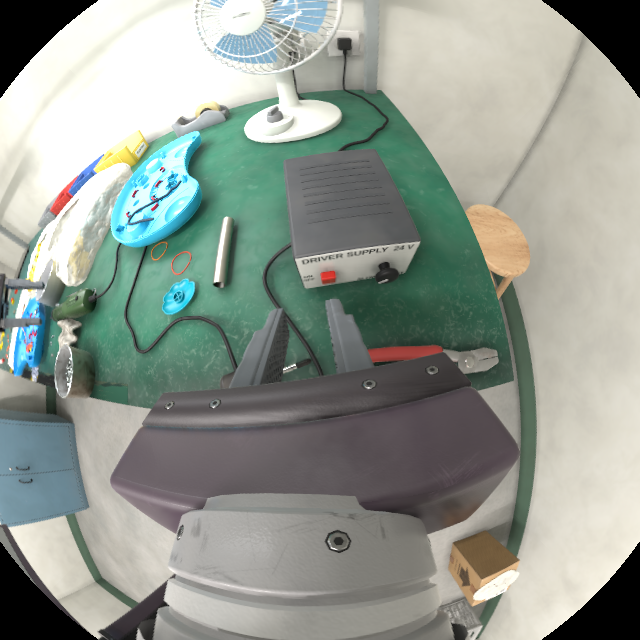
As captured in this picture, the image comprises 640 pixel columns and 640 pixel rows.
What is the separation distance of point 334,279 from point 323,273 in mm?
12

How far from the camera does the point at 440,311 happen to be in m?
0.24

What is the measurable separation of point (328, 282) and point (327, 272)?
1.6 cm

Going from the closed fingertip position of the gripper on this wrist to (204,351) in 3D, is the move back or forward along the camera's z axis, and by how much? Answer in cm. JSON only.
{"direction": "forward", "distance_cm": 6.1}

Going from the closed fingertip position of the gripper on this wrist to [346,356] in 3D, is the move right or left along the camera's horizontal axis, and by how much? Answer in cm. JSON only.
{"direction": "right", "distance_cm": 2.2}

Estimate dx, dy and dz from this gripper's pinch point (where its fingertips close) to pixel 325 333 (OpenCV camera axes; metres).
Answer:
(0.016, 0.016, 0.055)

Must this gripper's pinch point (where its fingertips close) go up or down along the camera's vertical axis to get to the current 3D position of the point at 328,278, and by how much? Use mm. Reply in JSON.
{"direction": "up", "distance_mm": 37}

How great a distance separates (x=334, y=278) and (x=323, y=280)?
0.41 inches

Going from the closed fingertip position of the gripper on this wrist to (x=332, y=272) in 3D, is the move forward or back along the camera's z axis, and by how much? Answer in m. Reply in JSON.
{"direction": "forward", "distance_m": 0.028}

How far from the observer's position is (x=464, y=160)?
0.67 m

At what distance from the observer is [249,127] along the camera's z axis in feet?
1.17

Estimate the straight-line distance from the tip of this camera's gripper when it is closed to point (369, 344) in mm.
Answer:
82

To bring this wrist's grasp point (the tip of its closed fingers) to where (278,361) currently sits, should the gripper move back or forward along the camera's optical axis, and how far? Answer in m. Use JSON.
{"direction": "back", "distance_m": 0.052}

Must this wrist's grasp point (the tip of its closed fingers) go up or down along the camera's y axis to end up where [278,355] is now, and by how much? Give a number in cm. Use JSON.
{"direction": "down", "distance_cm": 2.3}

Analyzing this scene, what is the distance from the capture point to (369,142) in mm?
330

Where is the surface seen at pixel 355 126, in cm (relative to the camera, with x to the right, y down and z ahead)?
(7.1, -38.5, 35.1)

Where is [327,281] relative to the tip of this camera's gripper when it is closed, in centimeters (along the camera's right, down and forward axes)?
(1.7, -3.5, 3.7)

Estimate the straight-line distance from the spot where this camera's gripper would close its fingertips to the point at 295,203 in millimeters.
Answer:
114

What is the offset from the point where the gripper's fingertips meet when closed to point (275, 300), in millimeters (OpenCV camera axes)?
(-37, -19, 62)

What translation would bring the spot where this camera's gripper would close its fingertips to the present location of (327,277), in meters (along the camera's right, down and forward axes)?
(0.017, -0.038, 0.028)
